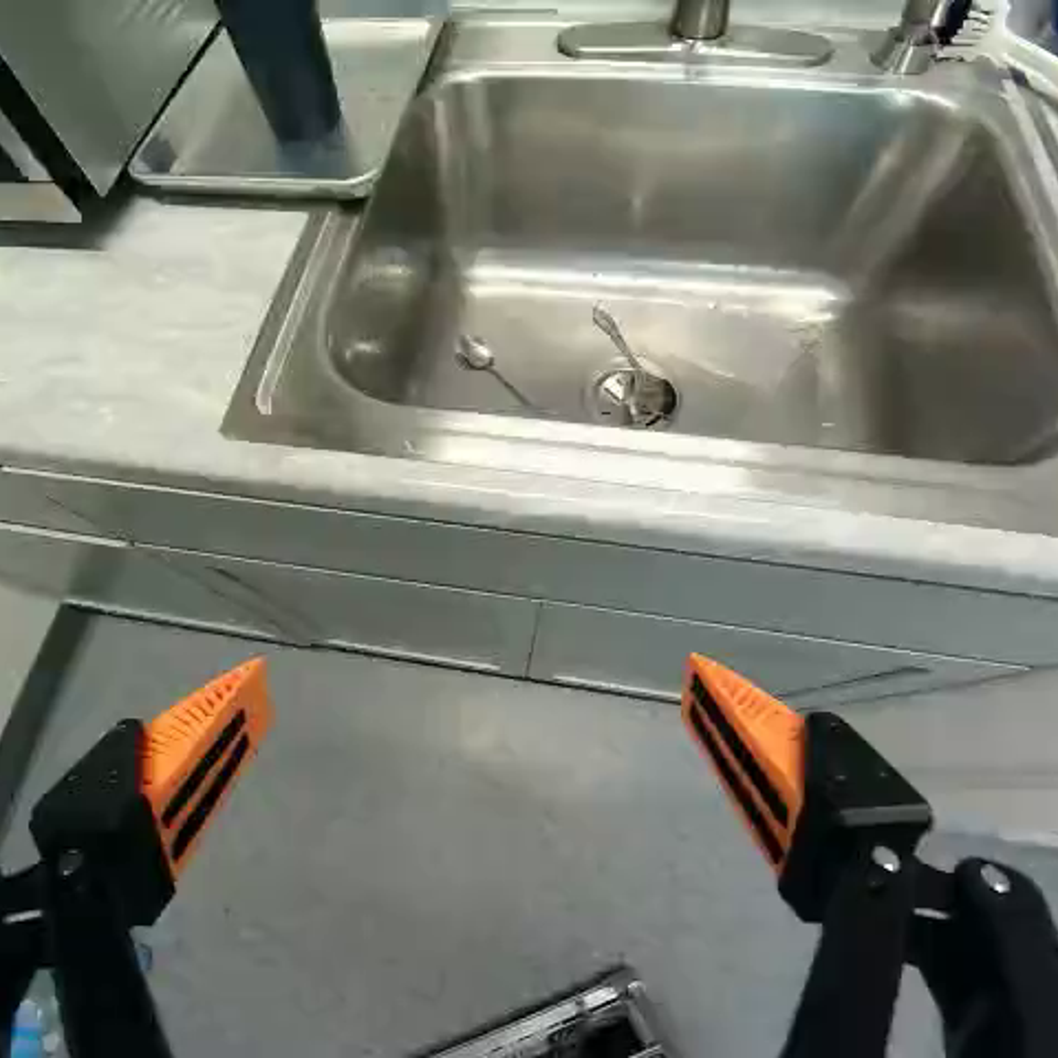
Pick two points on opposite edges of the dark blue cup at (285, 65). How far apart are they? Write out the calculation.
Real span ≈ 6.9 cm
Edge pixels: (247, 75), (326, 56)
Span in pixels = √((326 - 247)² + (75 - 56)²) = 81 px
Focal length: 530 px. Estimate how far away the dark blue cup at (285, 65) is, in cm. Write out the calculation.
Depth = focal length × real span / span in pixels = 530 × 6.9 / 81 = 45.1 cm
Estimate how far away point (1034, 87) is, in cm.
44.3
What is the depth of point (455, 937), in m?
0.99
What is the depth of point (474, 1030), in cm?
93.3
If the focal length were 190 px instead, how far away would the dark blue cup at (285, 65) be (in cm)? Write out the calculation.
Depth = focal length × real span / span in pixels = 190 × 6.9 / 81 = 16.2 cm
